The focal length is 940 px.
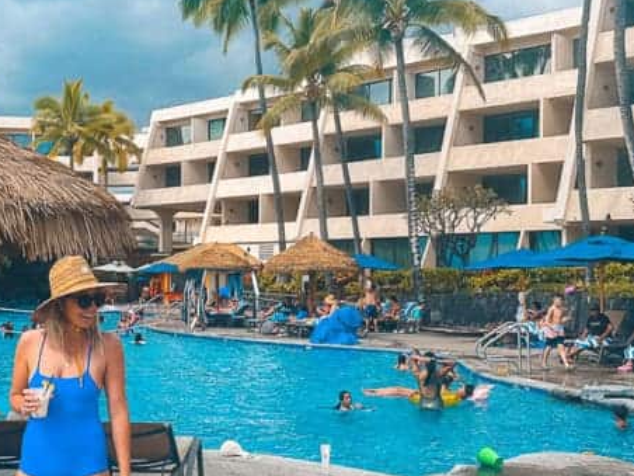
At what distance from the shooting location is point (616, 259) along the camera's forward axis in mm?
18241

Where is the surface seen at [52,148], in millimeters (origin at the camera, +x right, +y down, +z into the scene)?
(-13759, -4720, 47805)

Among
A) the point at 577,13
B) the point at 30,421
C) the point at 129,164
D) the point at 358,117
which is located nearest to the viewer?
the point at 30,421

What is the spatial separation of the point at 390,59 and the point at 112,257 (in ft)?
119

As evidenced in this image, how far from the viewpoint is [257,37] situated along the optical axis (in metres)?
37.5

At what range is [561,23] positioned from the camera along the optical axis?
36.0m

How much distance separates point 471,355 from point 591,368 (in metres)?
2.94

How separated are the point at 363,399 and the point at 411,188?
16.1 metres

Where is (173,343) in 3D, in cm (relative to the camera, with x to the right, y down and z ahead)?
(-396, 290, 2558)

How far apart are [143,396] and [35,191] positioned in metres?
10.1

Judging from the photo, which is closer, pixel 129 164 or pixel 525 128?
pixel 525 128

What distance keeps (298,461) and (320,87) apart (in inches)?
1041

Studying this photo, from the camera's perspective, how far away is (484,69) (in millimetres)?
39059

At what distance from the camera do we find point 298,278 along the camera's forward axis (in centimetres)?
3678

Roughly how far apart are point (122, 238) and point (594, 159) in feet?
96.4

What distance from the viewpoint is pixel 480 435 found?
12981 mm

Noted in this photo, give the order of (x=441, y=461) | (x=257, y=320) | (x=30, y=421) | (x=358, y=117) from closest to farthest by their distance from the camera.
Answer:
(x=30, y=421), (x=441, y=461), (x=257, y=320), (x=358, y=117)

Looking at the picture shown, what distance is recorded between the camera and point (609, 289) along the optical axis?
23731 mm

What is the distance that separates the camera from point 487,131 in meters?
39.3

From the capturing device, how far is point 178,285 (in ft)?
159

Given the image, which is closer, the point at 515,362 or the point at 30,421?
the point at 30,421

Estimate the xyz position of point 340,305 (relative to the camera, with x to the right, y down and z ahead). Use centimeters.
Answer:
(57, 182, 2563)

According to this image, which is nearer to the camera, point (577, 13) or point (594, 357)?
point (594, 357)
